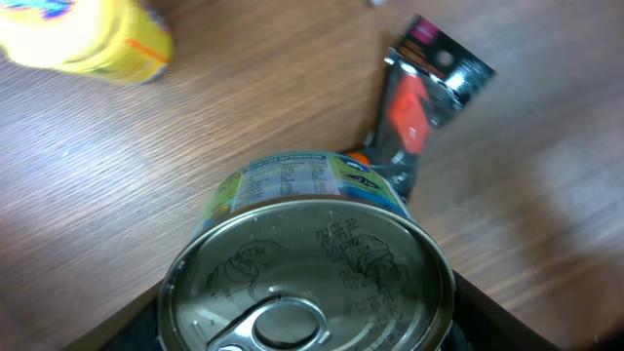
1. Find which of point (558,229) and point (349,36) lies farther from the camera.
Point (558,229), by depth.
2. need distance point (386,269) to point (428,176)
That's roughly 21.2 cm.
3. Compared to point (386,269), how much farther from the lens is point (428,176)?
Something like 19.4 cm.
